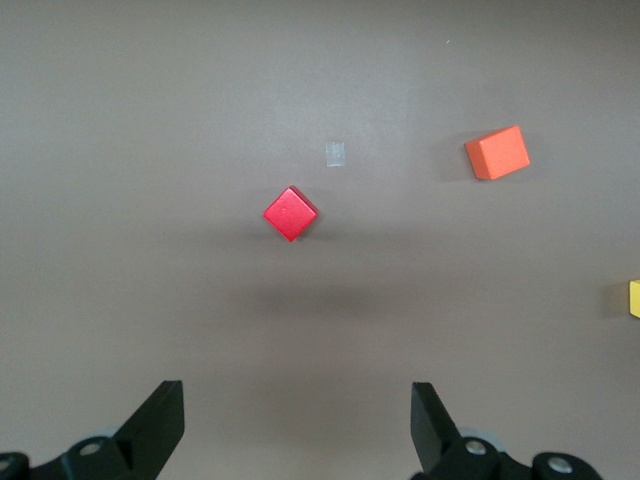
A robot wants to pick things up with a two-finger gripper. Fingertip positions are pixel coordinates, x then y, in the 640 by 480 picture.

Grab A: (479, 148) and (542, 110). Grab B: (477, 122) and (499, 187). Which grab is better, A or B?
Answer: B

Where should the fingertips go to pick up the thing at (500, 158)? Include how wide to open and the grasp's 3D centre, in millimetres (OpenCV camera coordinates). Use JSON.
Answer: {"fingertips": [[459, 164], [527, 142]], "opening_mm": 89, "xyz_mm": [213, -114, 484]}

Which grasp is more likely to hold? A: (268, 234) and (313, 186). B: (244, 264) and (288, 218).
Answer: A

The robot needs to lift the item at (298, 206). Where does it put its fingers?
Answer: [[272, 231], [311, 192]]

